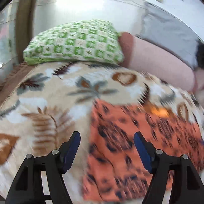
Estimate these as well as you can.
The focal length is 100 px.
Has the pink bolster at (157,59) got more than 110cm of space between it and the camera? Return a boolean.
false

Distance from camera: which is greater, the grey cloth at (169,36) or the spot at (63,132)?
the grey cloth at (169,36)

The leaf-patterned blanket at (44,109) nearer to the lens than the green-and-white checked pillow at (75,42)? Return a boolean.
true

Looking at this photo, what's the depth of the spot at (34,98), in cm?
around 26.4cm

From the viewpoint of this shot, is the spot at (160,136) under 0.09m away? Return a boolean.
false

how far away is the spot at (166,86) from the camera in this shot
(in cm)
around 53.0cm

